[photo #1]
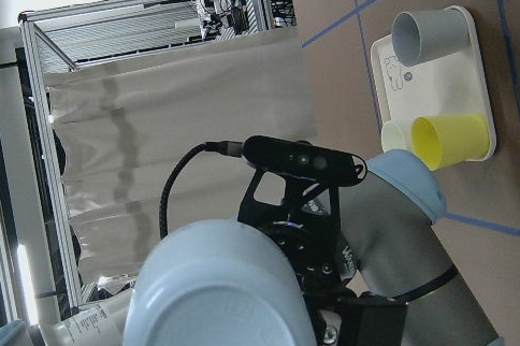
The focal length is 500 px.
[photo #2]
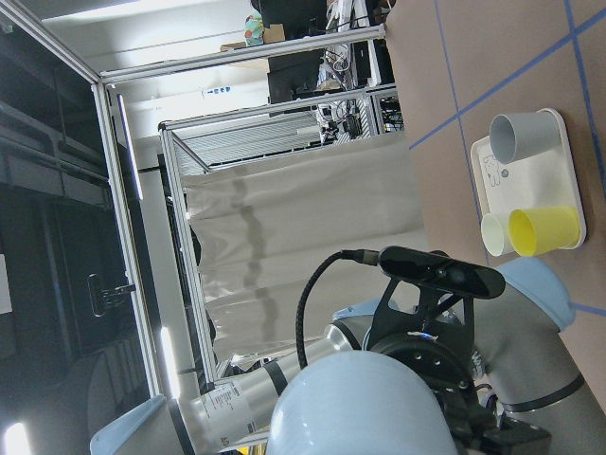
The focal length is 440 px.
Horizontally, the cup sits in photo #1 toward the right.
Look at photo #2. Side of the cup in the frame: right.
